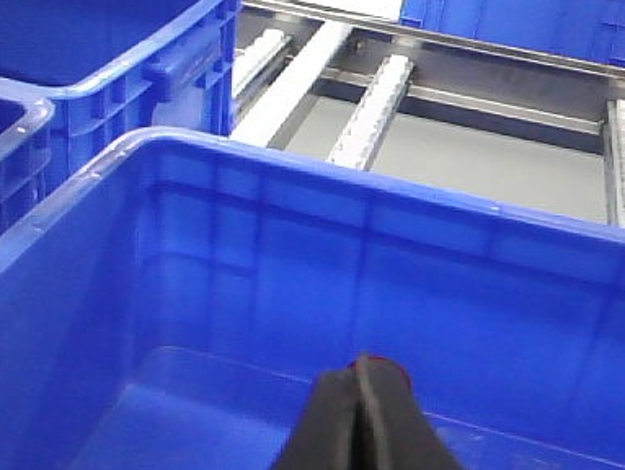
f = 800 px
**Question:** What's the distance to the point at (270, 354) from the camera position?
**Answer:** 0.483 metres

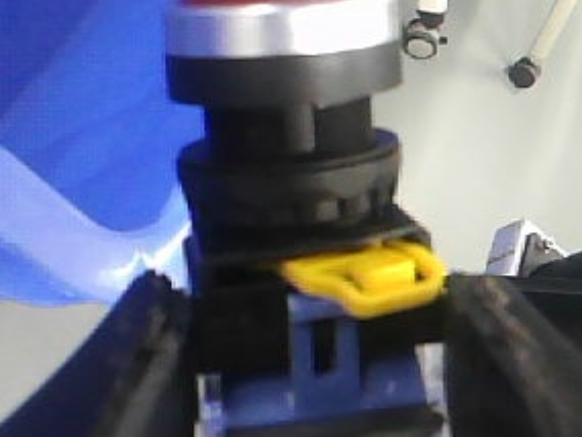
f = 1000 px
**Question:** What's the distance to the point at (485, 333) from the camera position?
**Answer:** 0.099 metres

